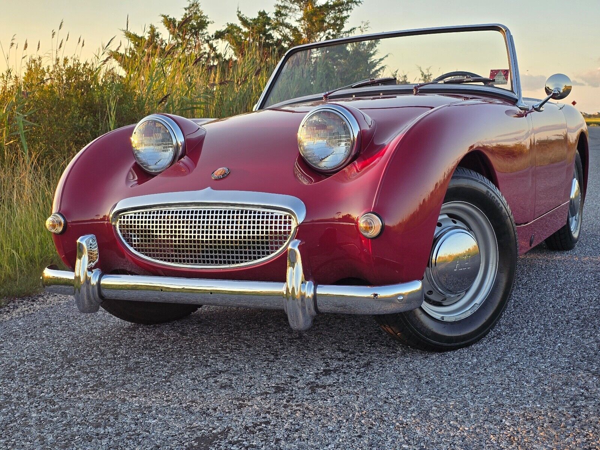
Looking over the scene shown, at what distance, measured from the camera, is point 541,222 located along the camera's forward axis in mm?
3406

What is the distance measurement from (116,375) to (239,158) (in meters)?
0.95

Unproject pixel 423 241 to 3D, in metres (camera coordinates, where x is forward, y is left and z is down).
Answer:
(2.19, -0.43, 0.06)

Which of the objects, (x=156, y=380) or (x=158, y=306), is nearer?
(x=156, y=380)

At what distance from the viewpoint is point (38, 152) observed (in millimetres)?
5980

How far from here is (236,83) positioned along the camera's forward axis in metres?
7.18

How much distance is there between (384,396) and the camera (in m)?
2.12

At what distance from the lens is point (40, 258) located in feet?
14.8

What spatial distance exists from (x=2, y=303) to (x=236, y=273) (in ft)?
6.67

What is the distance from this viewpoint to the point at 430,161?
7.27 feet

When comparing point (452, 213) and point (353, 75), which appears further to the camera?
point (353, 75)

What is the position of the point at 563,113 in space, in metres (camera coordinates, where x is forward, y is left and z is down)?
(3.95, -1.63, -0.69)

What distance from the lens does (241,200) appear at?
2.24 metres

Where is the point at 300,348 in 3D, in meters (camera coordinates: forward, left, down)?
(2.61, 0.00, 0.51)

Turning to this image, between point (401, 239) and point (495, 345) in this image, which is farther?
point (495, 345)

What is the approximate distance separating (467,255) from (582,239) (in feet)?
9.82

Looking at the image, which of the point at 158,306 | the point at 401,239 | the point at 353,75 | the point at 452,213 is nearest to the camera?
the point at 401,239

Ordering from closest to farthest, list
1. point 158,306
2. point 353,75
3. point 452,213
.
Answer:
point 452,213 → point 158,306 → point 353,75

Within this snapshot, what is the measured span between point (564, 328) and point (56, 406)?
208 cm

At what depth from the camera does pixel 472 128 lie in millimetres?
2504

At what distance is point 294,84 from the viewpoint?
395 cm

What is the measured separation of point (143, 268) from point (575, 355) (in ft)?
5.56

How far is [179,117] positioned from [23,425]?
1369mm
